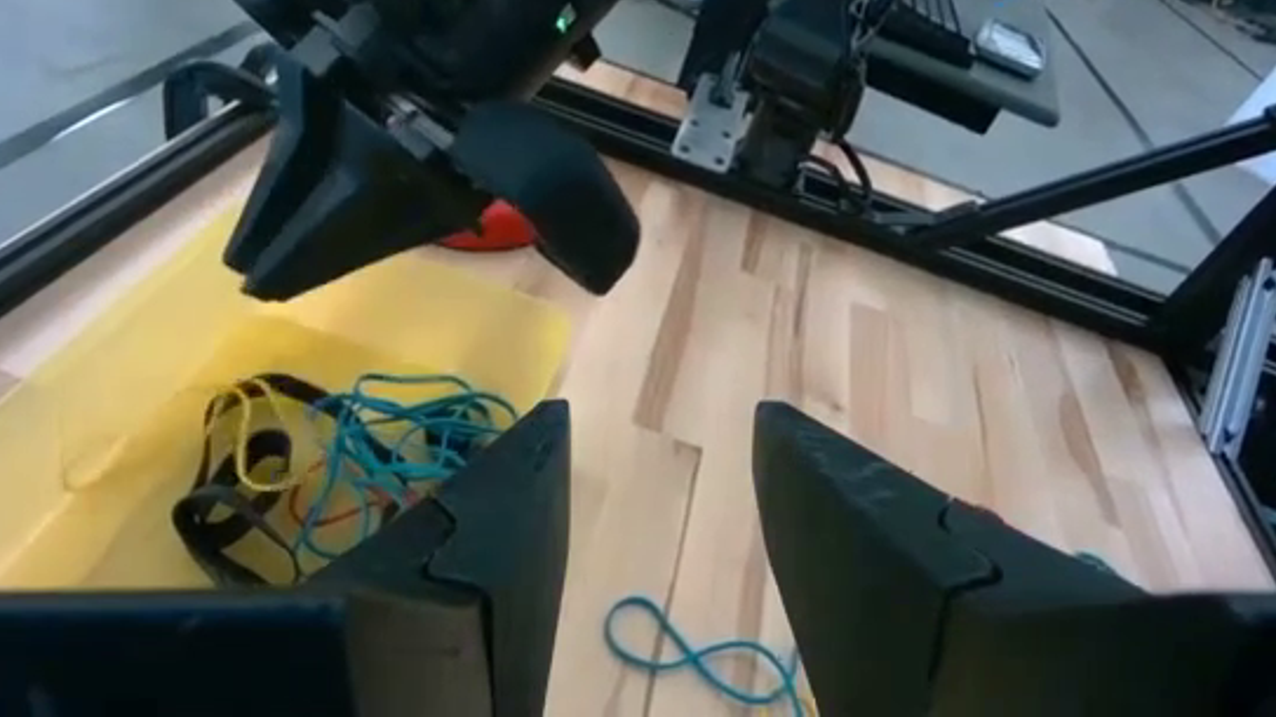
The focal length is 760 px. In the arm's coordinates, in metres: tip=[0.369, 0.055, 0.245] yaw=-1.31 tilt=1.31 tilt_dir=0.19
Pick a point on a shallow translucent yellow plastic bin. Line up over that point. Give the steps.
Shallow translucent yellow plastic bin: pixel (34, 508)
Going straight down, the gripper lands: below the image
Error right in the image ≈ -0.188 m
Error up in the image ≈ 0.121 m
Image right, in the arm's axes = (cos(yaw), sin(yaw)) = (cos(-1.31), sin(-1.31)) = (0.258, -0.966)
Image up, in the arm's axes = (-sin(yaw), cos(yaw)) = (0.966, 0.258)
Move = error right × image right + error up × image up = -0.188 × (0.258, -0.966) + 0.121 × (0.966, 0.258) = (0.068, 0.213) m
Goal = tip + move = (0.369, 0.055) + (0.068, 0.213) = (0.437, 0.268) m
Distance to move = √(0.068² + 0.213²) = 0.224 m
Lined up before the move (within 0.02 m)? 0.224 ≥ 0.02, so no
